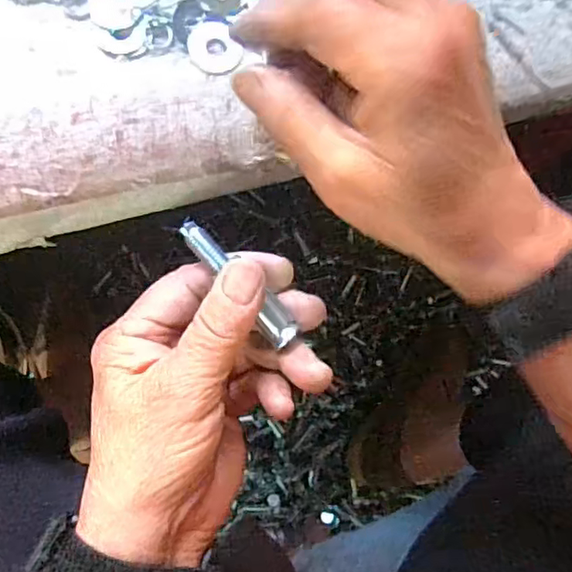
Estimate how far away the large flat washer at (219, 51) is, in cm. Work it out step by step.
Endpoints: (186, 49), (245, 49)
Actual size ~ 2.5 cm
Apparent size = 245 - 186 = 59 px
Focal length ~ 570 px
Depth = focal length * actual size / apparent size = 570 * 2.5 / 59 = 24.2 cm
